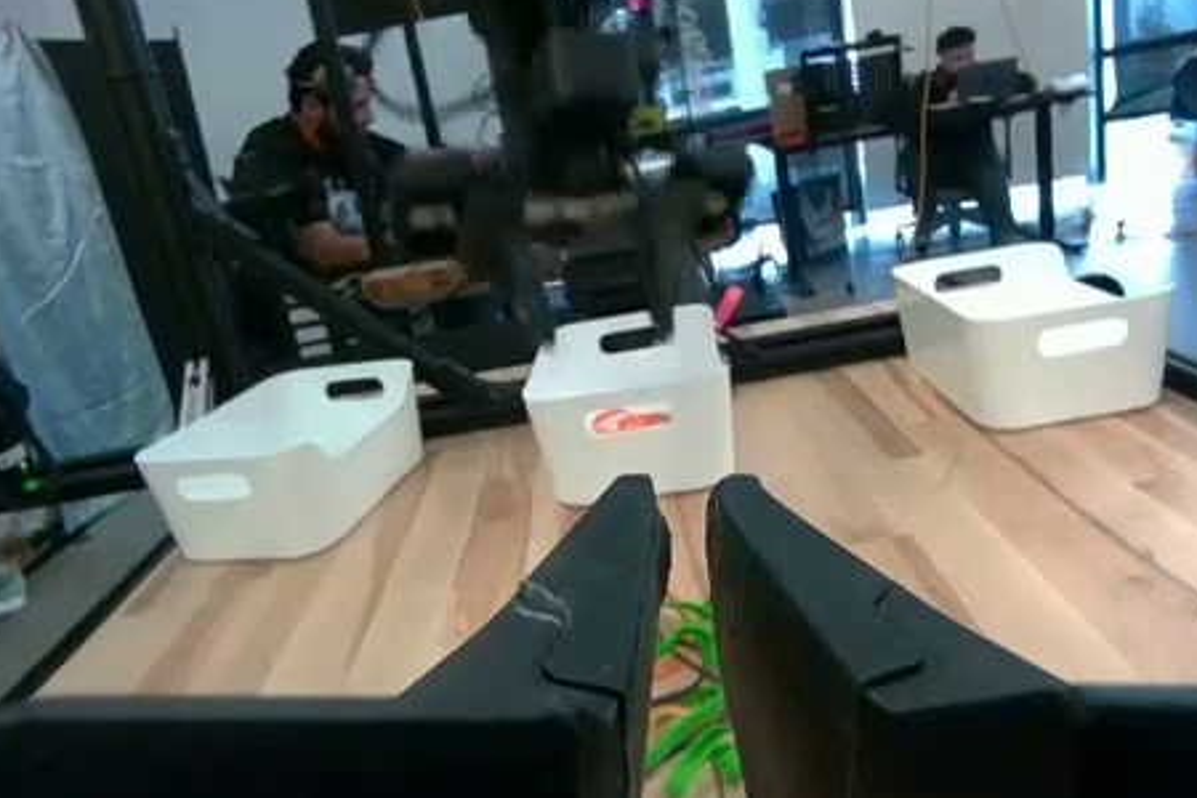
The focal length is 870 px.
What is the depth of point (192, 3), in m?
3.40
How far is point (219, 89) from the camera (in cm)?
348.4
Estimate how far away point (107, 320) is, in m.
2.54
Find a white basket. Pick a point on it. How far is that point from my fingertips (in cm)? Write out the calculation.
Where the fingertips would meet: pixel (699, 527), depth ≈ 10.9 cm
White basket: pixel (283, 466), depth ≈ 56.7 cm
Forward = object depth - fingertip depth = 56.7 - 10.9 = 45.8 cm
Right of the fingertips ≈ -22.7 cm
Down from the fingertips ≈ 3.9 cm
Distance = sqrt(forward^2 + right^2 + down^2) = sqrt(45.8^2 + (-22.7)^2 + 3.9^2) = 51.3 cm
